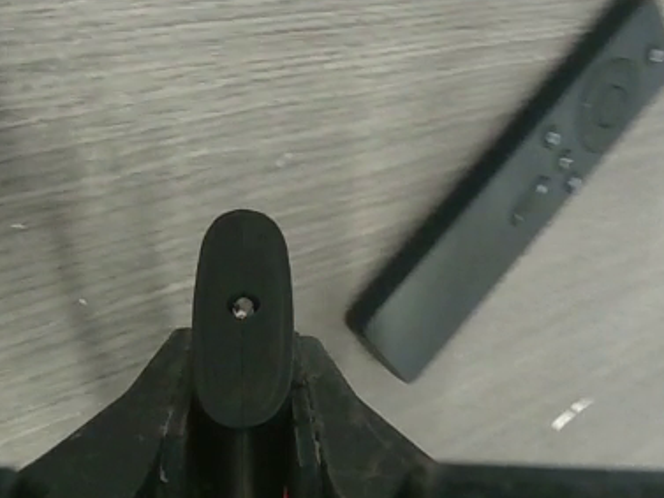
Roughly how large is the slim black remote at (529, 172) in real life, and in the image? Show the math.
True span ≈ 15.1 cm
Endpoints: (373, 353), (663, 19)
Apparent span = √((663 − 373)² + (353 − 19)²) = 442 px
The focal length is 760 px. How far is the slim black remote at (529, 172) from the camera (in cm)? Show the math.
Depth = focal length × true span / apparent span = 760 × 15.1 / 442 = 26.0 cm
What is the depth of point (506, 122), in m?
0.25
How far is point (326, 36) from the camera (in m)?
0.20
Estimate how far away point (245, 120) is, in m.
0.19
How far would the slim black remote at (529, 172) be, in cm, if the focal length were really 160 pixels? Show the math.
Depth = focal length × true span / apparent span = 160 × 15.1 / 442 = 5.5 cm
